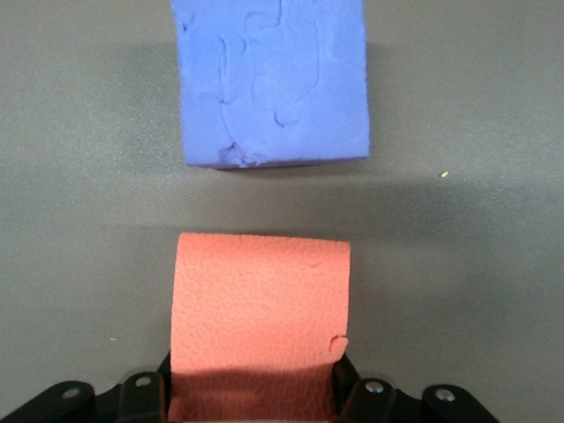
[INFO] the surface at (17, 162) depth estimate: 7.0 inches
[INFO] the purple-blue cube at (271, 75) camera distance: 4.9 inches
[INFO] real distance the purple-blue cube at (271, 75) to the surface at (544, 79): 5.6 inches
[INFO] deeper object, the surface at (143, 184) vs the surface at (222, 391): the surface at (143, 184)
[INFO] the surface at (28, 346) camera distance: 7.4 inches
[INFO] the surface at (524, 237) depth estimate: 7.4 inches
[INFO] depth reading for the surface at (21, 401): 7.5 inches
